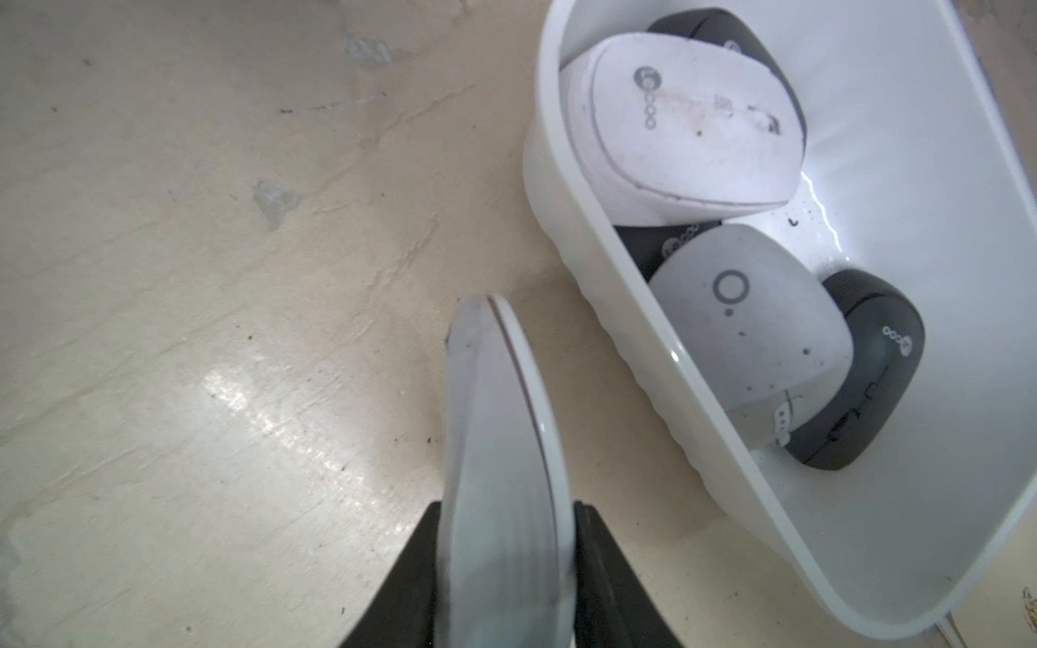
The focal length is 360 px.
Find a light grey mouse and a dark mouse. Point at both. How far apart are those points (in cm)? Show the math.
Light grey mouse: pixel (752, 314), depth ≈ 12.3 cm
Dark mouse: pixel (875, 381), depth ≈ 17.6 cm
Difference across the image ≈ 9.9 cm
Depth difference = 17.6 - 12.3 = 5.3 cm
Distance = √(difference across the image² + depth difference²) = √(9.9² + 5.3²) = 11.2 cm
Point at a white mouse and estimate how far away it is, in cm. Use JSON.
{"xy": [679, 123], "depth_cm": 11.6}
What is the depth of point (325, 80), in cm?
14.8
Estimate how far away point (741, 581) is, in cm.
19.5
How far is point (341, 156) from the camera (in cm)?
14.9
